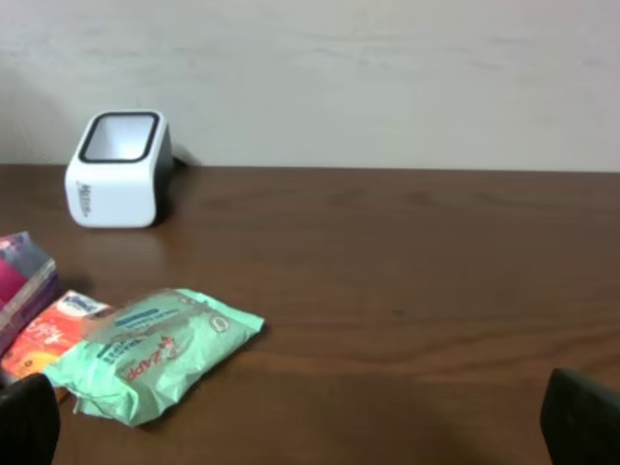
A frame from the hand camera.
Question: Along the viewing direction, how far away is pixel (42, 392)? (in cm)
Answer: 8.5 cm.

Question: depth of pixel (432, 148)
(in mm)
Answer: 587 mm.

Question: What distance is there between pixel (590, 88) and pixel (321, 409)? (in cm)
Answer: 47.6 cm.

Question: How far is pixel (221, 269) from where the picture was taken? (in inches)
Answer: 16.6 in.

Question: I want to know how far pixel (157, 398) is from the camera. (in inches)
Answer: 11.0 in.

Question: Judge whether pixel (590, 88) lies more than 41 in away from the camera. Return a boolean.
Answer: False

